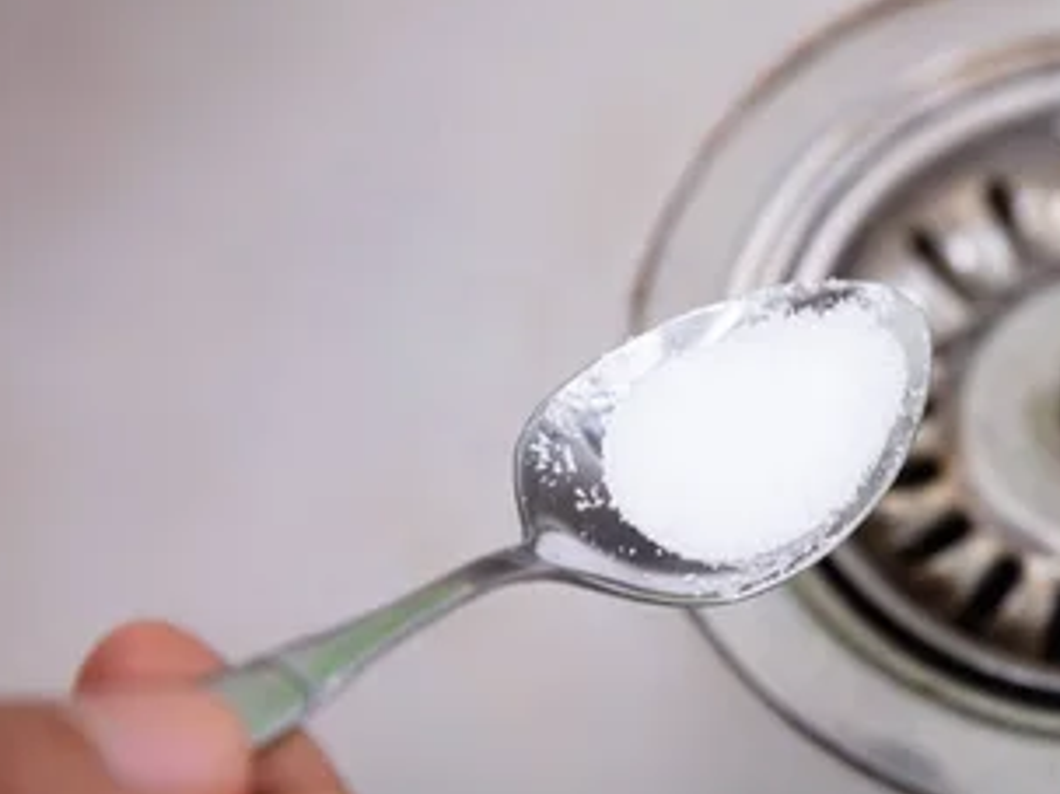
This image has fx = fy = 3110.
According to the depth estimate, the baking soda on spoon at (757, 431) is 32.5cm from the camera.
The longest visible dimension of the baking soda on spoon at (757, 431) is 3.4cm.
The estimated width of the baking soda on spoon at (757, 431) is 2.3cm.
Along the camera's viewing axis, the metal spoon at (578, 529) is 31.7cm out.
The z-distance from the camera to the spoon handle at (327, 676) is 27.4cm.
